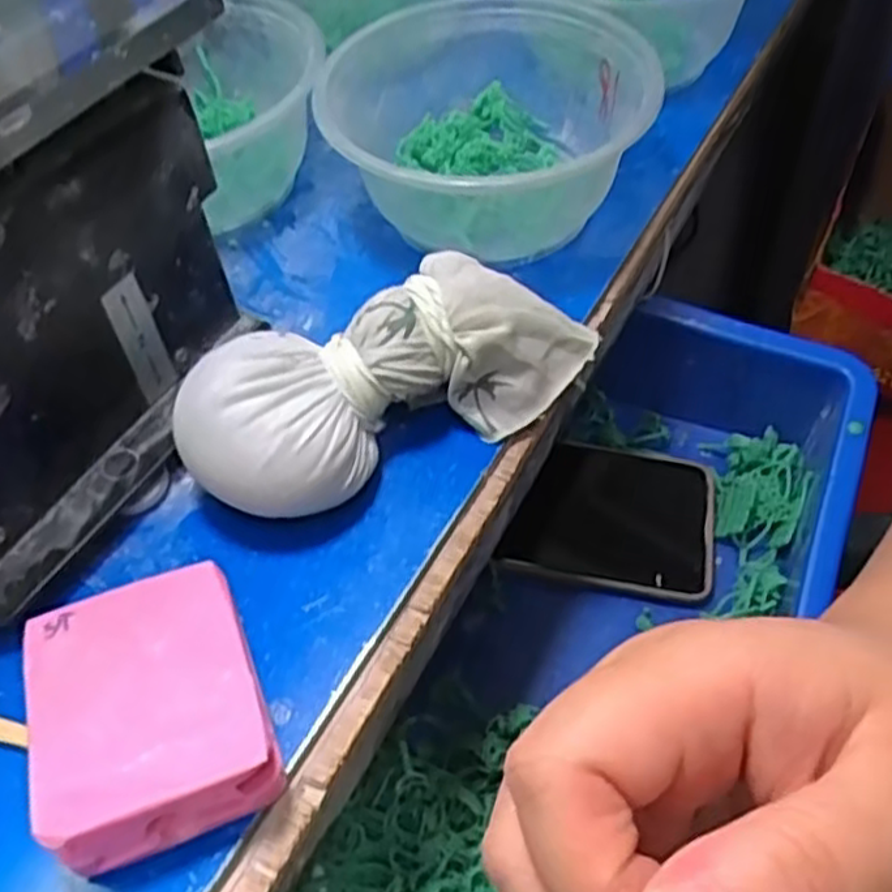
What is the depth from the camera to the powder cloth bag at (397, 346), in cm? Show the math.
Edges: (186, 468), (558, 308)
Physical size across the view ~ 13.8 cm
Apparent size = sqrt((558 - 186)**2 + (468 - 308)**2) = 405 px
Focal length ~ 870 px
Depth = focal length * physical size / apparent size = 870 * 13.8 / 405 = 29.6 cm
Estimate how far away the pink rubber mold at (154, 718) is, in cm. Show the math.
Edges: (94, 595), (175, 846)
Physical size across the view ~ 7.3 cm
Apparent size = sqrt((175 - 94)**2 + (846 - 595)**2) = 264 px
Depth = focal length * physical size / apparent size = 870 * 7.3 / 264 = 24.1 cm
